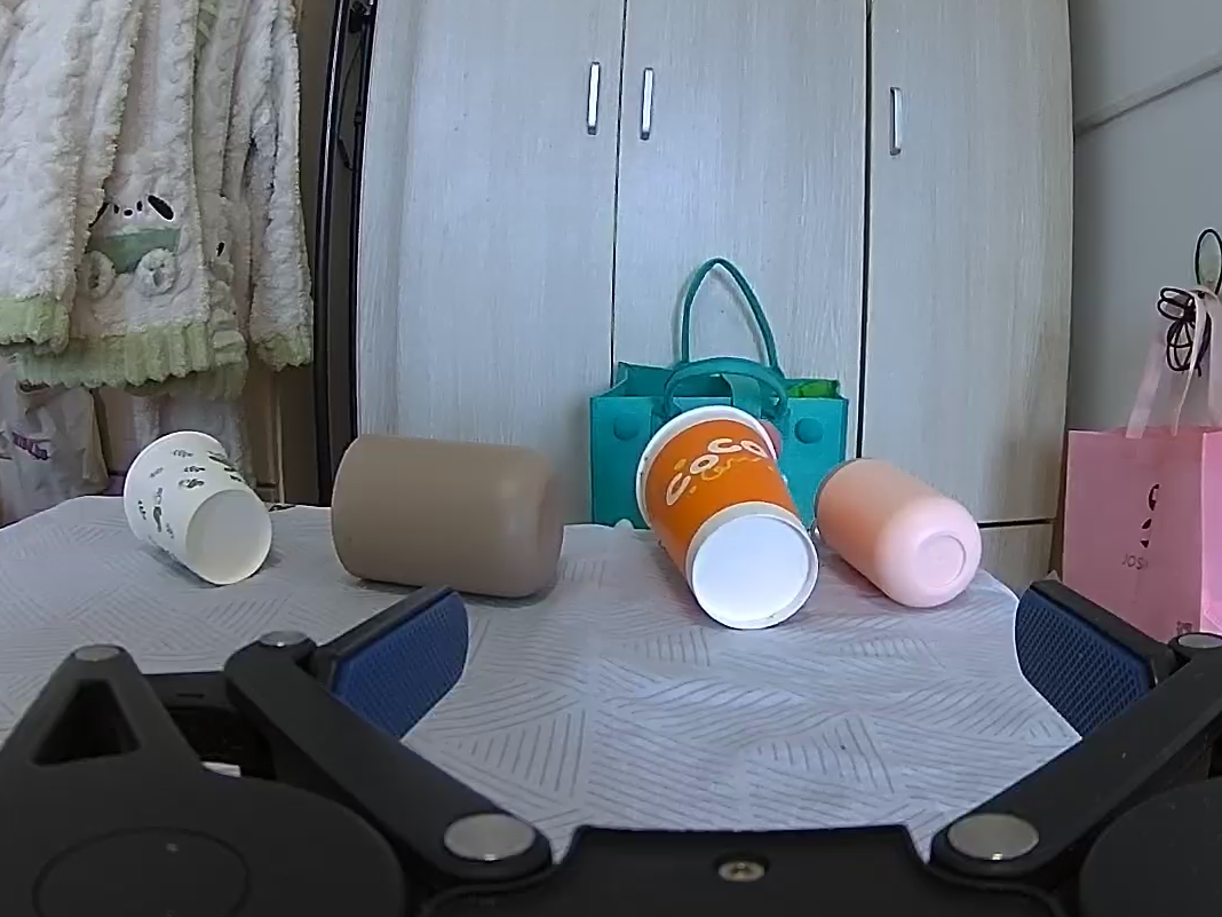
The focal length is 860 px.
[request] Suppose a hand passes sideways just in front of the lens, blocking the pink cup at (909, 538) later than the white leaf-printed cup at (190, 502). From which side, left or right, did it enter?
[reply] left
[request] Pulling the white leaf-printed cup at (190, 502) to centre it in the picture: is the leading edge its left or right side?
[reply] right
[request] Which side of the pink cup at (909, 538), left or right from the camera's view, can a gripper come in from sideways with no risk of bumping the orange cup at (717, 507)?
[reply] right
